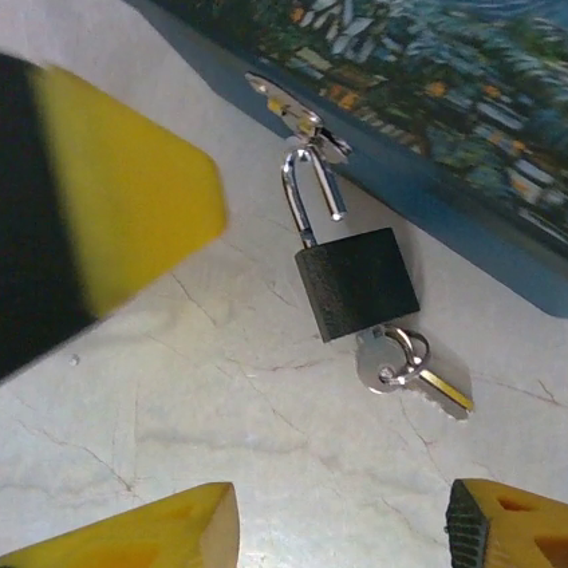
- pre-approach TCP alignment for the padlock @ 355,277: right: 0.4 cm; up: 1.3 cm
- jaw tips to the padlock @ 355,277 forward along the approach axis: 7.6 cm
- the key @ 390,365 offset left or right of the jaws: right: 1.6 cm
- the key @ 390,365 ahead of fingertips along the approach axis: 7.5 cm
